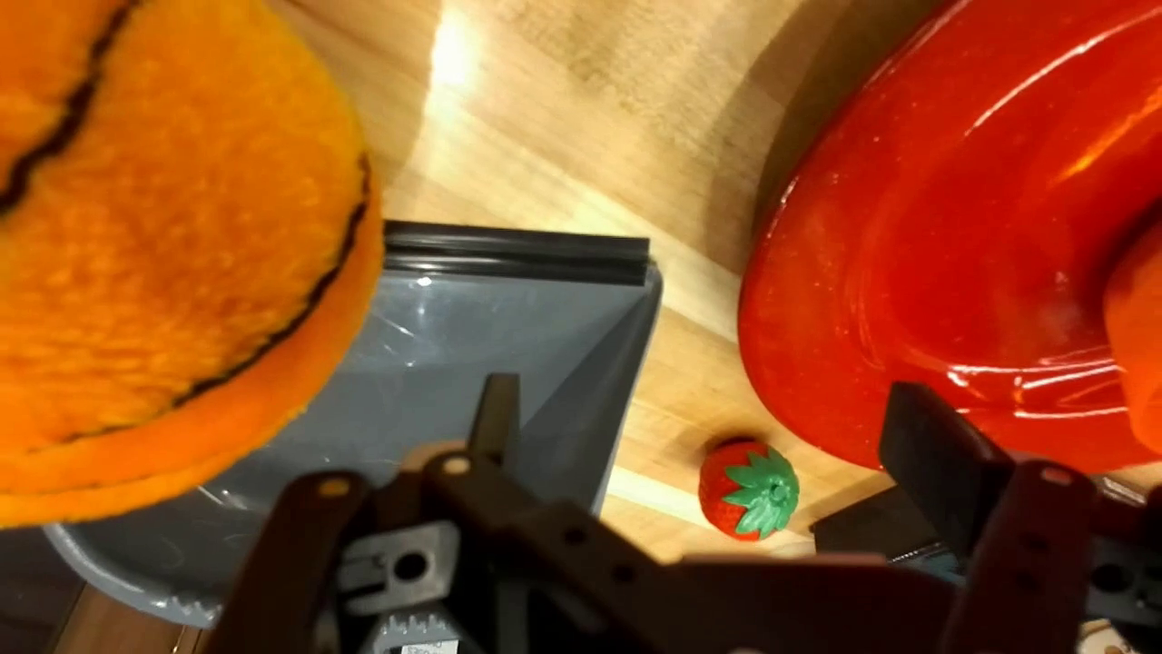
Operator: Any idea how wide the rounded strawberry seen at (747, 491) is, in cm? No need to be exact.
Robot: To fit around the rounded strawberry seen at (747, 491), the fingers should spread 4 cm.
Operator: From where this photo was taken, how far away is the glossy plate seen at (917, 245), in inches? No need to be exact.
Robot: The estimated depth of the glossy plate seen at (917, 245) from the camera is 8 in.
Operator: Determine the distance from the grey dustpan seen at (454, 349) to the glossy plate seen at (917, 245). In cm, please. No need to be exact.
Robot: In the real scene, the grey dustpan seen at (454, 349) and the glossy plate seen at (917, 245) are separated by 16 cm, point to point.
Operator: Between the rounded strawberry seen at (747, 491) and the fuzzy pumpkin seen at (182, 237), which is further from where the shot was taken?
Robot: Of the fuzzy pumpkin seen at (182, 237) and the rounded strawberry seen at (747, 491), the more remote from the camera is the rounded strawberry.
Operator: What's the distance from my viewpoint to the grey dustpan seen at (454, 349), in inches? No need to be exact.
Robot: Relative to the camera, the grey dustpan seen at (454, 349) sits at a depth of 10 in.
